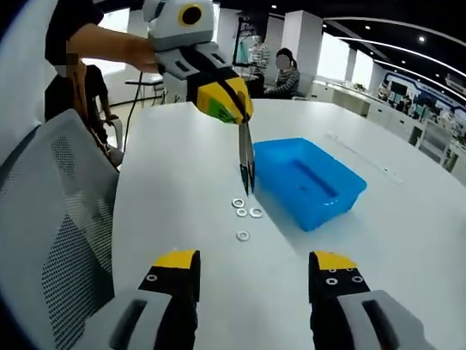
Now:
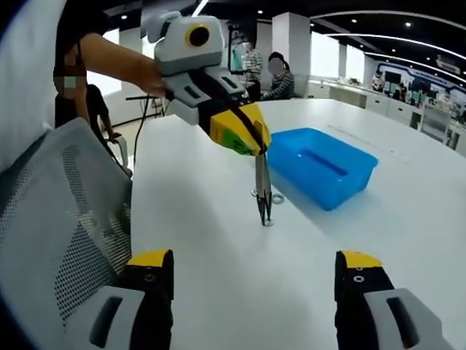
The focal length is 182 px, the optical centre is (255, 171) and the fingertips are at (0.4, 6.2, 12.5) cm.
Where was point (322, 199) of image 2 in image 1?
[302, 218]
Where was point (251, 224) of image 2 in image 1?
[226, 238]
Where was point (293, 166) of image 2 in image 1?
[279, 179]
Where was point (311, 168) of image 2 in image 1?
[297, 182]
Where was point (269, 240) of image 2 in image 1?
[243, 256]
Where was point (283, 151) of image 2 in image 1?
[270, 163]
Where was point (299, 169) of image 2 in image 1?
[285, 183]
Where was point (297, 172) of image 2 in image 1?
[282, 186]
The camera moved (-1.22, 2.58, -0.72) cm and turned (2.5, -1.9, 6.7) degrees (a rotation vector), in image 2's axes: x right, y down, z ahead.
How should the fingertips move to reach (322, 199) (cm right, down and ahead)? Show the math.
In image 1: (302, 218)
Lens distortion: small
With the camera's turn undone = (302, 218) rotated by (-2.5, 1.9, -6.7) degrees = (315, 221)
Disparity in y = 221 − 199 = 22 px
Pixels from centre = 221 − 171 = 50 px
Depth = (focal length × move down − pixels from centre × move ahead) / disparity = (182 × 2.58 − 50 × (-0.72)) / 22 = (469.56 − (-36)) / 22 = 505.56 / 22 = 23.0 cm
Right of the camera ≈ 8.9 cm
Down from the camera ≈ 3.7 cm
Offset = (right, down, depth) − fingertips = (8.9, 3.7, 23.0) − (0.4, 6.2, 12.5) = (8.5, -2.5, 10.5) cm
Is that point where the fingertips would close? no
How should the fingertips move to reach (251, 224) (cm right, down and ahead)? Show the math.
In image 1: (226, 238)
Lens distortion: too large to triangulate
Estimated depth ≈ 20.8 cm
Right of the camera ≈ -0.5 cm
Down from the camera ≈ 6.3 cm
Offset = (right, down, depth) − fingertips = (-0.5, 6.3, 20.8) − (0.4, 6.2, 12.5) = (-0.9, 0.1, 8.3) cm
Is that point where the fingertips would close? no
